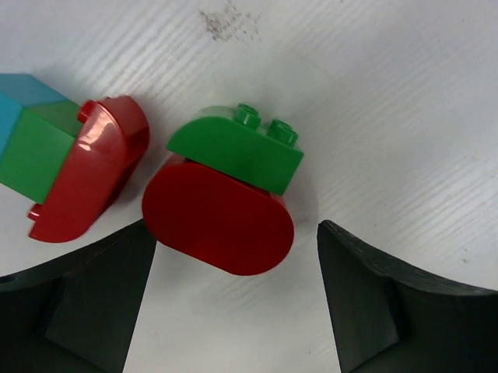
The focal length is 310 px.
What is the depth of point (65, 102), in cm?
12.5
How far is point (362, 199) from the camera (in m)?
0.153
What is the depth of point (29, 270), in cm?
8.3
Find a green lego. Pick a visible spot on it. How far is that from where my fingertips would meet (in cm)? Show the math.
Where the fingertips would meet: pixel (234, 225), depth ≈ 14.9 cm
Green lego: pixel (237, 151), depth ≈ 11.1 cm
Forward = object depth − fingertip depth = 11.1 − 14.9 = -3.8 cm
Right of the fingertips ≈ 0.2 cm
Down from the fingertips ≈ -3.1 cm
Straight-line distance = √(forward² + right² + down²) = √((-3.8)² + 0.2² + (-3.1)²) = 4.9 cm
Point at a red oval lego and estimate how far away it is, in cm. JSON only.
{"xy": [219, 221], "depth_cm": 12.0}
